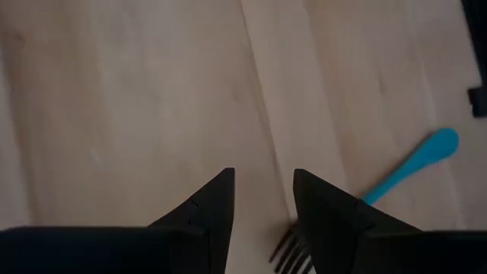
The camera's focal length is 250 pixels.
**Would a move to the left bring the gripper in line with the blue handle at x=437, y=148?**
nope

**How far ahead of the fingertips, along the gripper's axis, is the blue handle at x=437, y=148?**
86 mm

